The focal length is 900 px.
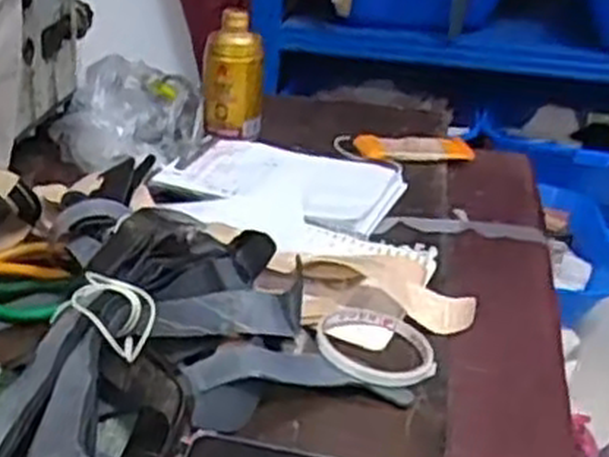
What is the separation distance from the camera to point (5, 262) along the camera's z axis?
0.710 meters

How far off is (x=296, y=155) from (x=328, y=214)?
12.8cm

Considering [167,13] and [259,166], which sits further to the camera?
[167,13]

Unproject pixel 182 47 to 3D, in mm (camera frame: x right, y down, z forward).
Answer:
(-332, -490, 2422)

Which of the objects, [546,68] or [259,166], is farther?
[546,68]

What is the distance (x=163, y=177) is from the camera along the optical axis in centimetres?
86.2

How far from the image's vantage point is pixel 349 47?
2.281 meters

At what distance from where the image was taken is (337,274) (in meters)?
0.715

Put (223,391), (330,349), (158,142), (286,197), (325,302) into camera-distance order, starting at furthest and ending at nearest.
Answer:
(158,142), (286,197), (325,302), (330,349), (223,391)

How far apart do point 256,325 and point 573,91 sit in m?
2.064

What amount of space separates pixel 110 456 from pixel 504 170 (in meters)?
0.609

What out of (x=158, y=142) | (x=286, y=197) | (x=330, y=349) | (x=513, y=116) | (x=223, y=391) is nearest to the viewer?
(x=223, y=391)

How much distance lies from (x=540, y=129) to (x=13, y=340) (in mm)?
2176

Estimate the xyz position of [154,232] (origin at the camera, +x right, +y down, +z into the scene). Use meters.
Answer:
(-0.117, 0.003, 0.691)

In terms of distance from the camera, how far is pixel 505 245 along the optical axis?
846mm

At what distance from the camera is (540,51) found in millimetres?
2128

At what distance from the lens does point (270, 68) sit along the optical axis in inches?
91.05

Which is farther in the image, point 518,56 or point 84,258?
point 518,56

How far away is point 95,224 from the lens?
2.270 feet

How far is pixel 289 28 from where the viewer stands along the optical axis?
7.324ft

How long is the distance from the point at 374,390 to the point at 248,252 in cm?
13.5

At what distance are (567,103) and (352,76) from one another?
59.2cm

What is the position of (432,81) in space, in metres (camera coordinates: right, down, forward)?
(0.349, -0.405, 2.543)
